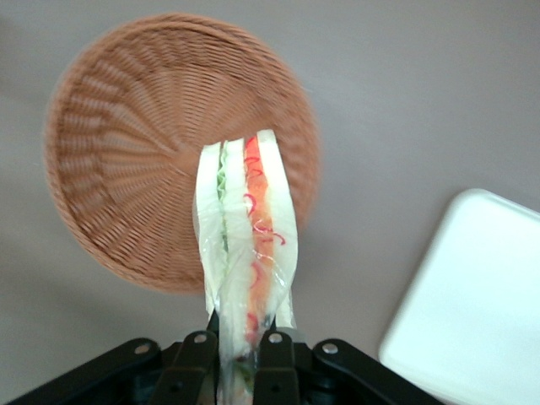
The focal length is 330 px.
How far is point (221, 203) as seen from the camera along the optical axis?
169 mm

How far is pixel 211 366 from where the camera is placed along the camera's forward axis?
4.07 inches

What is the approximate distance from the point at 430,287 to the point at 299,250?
17.5 cm

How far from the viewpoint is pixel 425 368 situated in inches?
17.09

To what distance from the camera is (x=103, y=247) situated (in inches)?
14.47

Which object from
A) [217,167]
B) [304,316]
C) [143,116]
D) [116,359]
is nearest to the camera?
[116,359]

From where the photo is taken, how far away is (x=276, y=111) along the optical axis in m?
0.362

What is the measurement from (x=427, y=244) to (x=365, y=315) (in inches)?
4.74

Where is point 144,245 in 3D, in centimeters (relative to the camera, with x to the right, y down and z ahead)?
(-15.4, 4.6, 39.4)

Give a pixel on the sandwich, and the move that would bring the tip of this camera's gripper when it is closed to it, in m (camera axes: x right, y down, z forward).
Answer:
[246, 240], offset (0.000, -0.037, -0.011)

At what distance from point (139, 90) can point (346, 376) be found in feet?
1.236

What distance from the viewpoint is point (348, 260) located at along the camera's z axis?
1.363 feet

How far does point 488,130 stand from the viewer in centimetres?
39.1

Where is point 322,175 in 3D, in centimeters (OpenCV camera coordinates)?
(6.2, -3.9, 40.0)

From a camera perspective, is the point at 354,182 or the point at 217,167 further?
the point at 354,182

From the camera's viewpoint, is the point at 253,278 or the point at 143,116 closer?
the point at 253,278

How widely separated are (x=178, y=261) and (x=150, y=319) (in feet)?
0.343

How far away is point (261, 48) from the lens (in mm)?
324
